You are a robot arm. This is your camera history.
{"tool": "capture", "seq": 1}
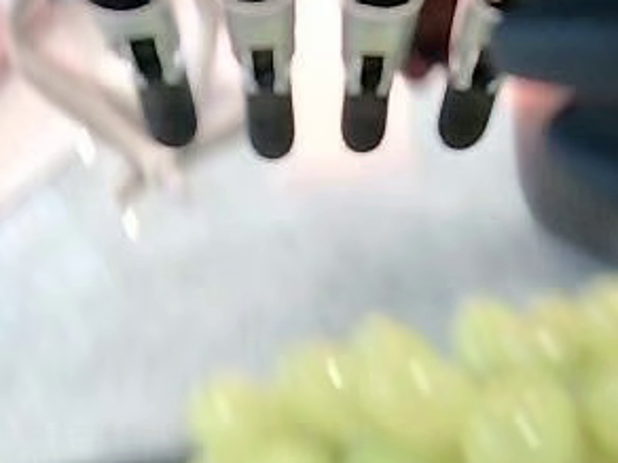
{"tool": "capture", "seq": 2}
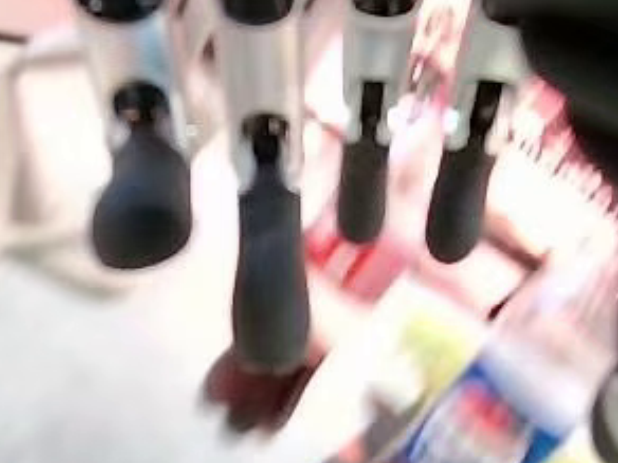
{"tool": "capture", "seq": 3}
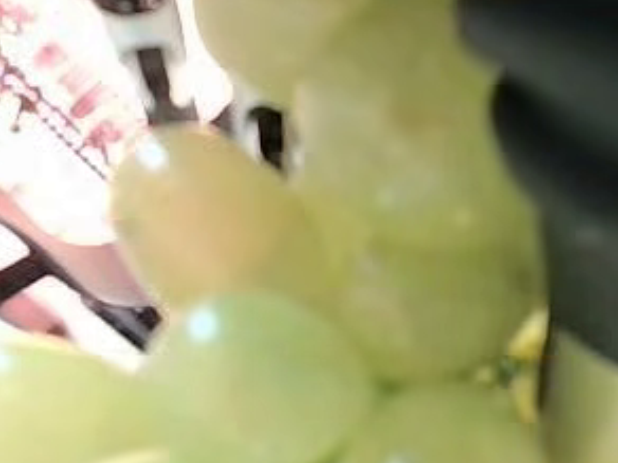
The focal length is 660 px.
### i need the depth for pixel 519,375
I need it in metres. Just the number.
0.062

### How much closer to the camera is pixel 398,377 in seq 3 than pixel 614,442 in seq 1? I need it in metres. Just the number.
0.075

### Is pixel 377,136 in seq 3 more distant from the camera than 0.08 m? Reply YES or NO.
NO

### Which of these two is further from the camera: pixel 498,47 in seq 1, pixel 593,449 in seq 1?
pixel 593,449 in seq 1

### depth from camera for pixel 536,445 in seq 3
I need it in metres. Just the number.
0.060

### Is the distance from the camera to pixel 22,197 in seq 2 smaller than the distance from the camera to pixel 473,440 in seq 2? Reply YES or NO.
NO

